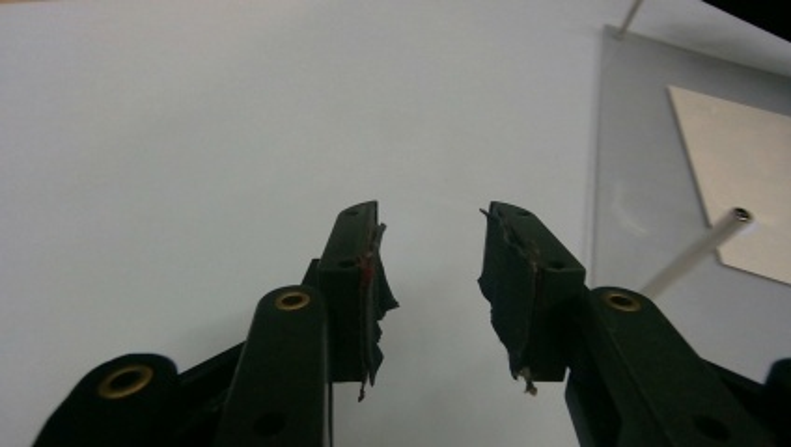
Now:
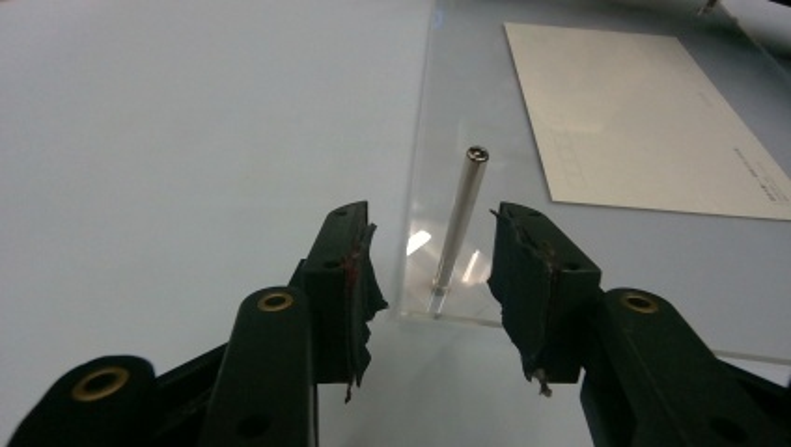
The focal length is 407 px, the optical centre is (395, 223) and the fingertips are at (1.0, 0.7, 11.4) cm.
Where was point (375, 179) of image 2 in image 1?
[557, 210]
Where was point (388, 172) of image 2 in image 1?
[569, 205]
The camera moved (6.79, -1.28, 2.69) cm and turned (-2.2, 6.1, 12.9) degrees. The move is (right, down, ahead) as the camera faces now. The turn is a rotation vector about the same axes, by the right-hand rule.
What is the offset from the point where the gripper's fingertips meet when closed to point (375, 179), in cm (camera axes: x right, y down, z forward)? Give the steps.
Same point in image 1: (557, 210)
Lens distortion: small
Without the rotation = (557, 210) rotated by (2.2, -6.1, -12.9) degrees = (501, 165)
Disparity in x = 501 - 375 = 126 px
Pixels from centre = 501 - 395 = 106 px
Depth = (focal length · move right - pixels from centre · move ahead) / disparity = (407 · 6.79 - 106 · 2.69) / 126 = (2763.53 - 285.14) / 126 = 2478.39 / 126 = 19.7 cm
Right of the camera = (x - centre x) · depth / focal length = (375 - 395) · 19.7 / 407 = -1.0 cm
Down from the camera = (y - centre y) · depth / focal length = (179 - 223) · 19.7 / 407 = -2.1 cm
From the fingertips = (right, down, depth) - fingertips = (-1.0, -2.1, 19.7) - (1.0, 0.7, 11.4) = (-2.0, -2.8, 8.3) cm
Between the fingers? no
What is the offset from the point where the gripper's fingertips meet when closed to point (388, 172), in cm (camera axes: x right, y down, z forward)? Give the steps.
Same point in image 1: (569, 205)
Lens distortion: small
Without the rotation = (569, 205) rotated by (2.2, -6.1, -12.9) degrees = (511, 158)
Disparity in x = 511 - 388 = 123 px
Pixels from centre = 511 - 395 = 116 px
Depth = (focal length · move right - pixels from centre · move ahead) / disparity = (407 · 6.79 - 116 · 2.69) / 123 = (2763.53 - 312.04) / 123 = 2451.49 / 123 = 19.9 cm
Right of the camera = (x - centre x) · depth / focal length = (388 - 395) · 19.9 / 407 = -0.3 cm
Down from the camera = (y - centre y) · depth / focal length = (172 - 223) · 19.9 / 407 = -2.5 cm
From the fingertips = (right, down, depth) - fingertips = (-0.3, -2.5, 19.9) - (1.0, 0.7, 11.4) = (-1.3, -3.2, 8.5) cm
Between the fingers? no
